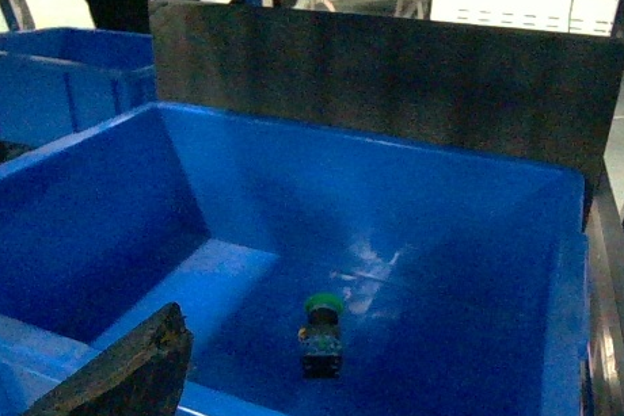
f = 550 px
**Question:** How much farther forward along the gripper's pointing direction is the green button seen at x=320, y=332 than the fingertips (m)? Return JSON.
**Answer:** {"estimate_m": 0.285}

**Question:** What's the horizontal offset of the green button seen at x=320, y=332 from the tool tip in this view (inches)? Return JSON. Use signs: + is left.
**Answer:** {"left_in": 2.1}

